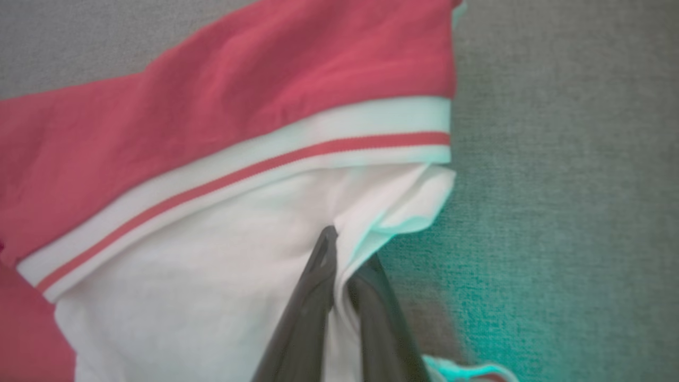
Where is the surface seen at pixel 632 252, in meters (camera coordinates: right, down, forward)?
(0.099, 0.014, 0.083)

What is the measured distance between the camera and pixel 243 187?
0.096 meters

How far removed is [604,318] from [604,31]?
109 millimetres

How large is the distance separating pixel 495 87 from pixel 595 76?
38 millimetres

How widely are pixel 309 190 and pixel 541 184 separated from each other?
82 millimetres

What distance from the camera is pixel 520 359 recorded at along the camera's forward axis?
84 mm

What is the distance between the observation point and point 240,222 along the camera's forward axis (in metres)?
0.097

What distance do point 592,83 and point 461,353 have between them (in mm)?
110

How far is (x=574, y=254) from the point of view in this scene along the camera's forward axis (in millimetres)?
86

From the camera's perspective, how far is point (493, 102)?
0.321 feet

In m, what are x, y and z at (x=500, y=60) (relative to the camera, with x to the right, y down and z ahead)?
(0.063, -0.060, 0.100)

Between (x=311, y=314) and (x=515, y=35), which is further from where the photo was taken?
(x=515, y=35)

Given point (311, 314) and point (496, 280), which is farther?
point (496, 280)

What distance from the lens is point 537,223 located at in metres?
0.089

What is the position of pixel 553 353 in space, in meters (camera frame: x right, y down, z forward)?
(0.070, 0.047, 0.083)

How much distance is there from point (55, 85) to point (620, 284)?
0.921ft

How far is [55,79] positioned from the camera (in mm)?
142

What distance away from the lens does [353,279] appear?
0.075 meters

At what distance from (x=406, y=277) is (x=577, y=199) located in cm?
6.5

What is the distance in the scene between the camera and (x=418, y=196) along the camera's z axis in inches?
3.08

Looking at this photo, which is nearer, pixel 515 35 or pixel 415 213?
pixel 415 213
